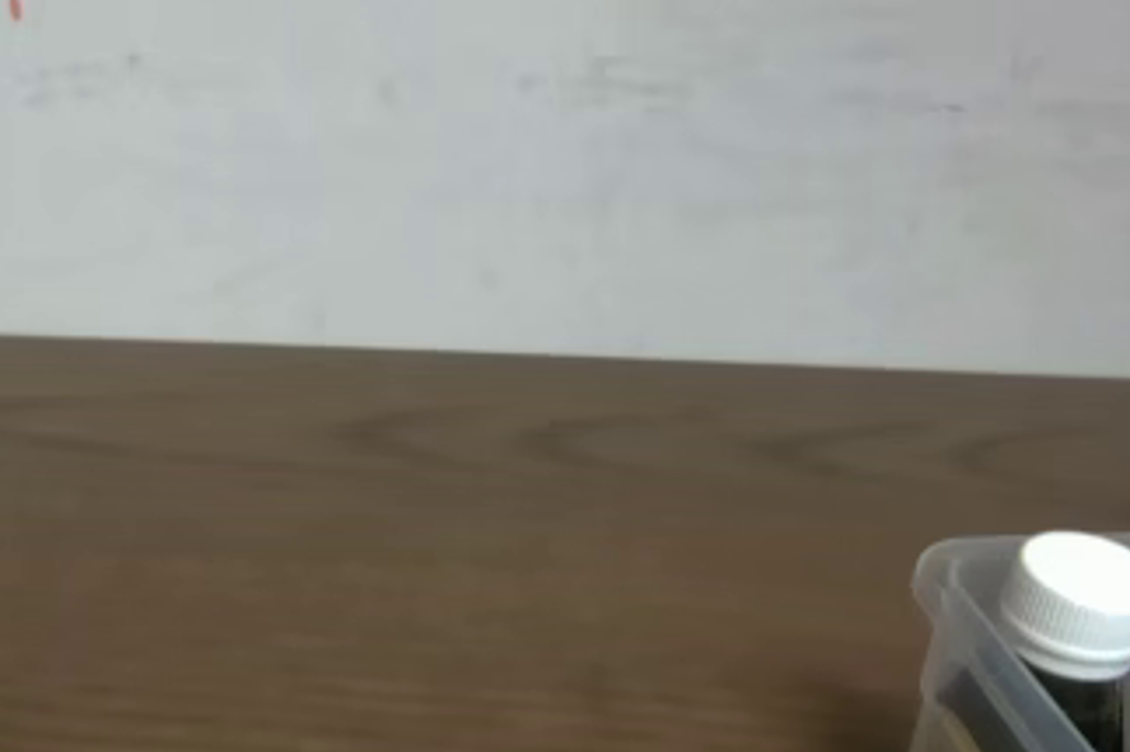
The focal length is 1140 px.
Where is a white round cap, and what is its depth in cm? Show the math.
Location: (1079, 606)
Edge pixels: (1056, 674), (1101, 538)
Span in the image = √((1101 − 1056)² + (674 − 538)²) = 143 px
Actual span ≈ 3.2 cm
Depth = focal length × actual span ÷ span in the image = 1140 × 3.2 ÷ 143 = 25.5 cm
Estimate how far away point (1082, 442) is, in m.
0.56
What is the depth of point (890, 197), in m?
0.58
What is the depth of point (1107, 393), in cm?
61.5
